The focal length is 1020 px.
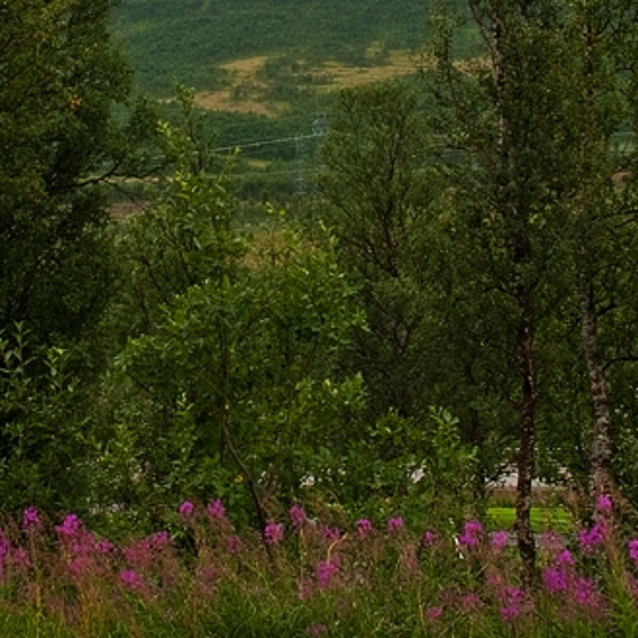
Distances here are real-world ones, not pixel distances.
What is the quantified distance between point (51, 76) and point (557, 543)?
391 inches

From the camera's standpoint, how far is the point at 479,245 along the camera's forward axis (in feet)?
50.0

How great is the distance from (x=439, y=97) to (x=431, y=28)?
3.58 feet

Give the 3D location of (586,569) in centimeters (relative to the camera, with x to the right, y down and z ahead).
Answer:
(180, 168, 797)

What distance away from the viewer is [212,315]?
380 inches

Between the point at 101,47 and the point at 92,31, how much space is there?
511mm

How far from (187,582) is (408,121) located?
3231 centimetres

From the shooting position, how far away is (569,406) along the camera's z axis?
23149mm

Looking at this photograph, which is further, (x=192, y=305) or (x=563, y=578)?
(x=192, y=305)

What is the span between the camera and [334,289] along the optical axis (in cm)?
1039

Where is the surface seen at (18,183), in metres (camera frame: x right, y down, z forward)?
(-4.75, -2.11, 15.65)

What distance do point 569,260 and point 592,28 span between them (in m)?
7.17

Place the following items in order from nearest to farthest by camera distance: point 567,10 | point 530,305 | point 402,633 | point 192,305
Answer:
point 402,633
point 192,305
point 530,305
point 567,10

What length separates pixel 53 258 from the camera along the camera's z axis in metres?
20.0

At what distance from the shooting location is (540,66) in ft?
46.5

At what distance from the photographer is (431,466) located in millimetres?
11962

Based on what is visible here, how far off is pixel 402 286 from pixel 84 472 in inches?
826

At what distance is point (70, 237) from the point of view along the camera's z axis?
68.3 ft

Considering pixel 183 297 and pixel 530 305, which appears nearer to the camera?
pixel 183 297

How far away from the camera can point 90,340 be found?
1939cm

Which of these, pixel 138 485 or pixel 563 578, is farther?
pixel 138 485

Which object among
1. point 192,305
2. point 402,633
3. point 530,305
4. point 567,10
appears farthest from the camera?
point 567,10

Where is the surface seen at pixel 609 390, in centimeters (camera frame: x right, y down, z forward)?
(610, 138, 2396)
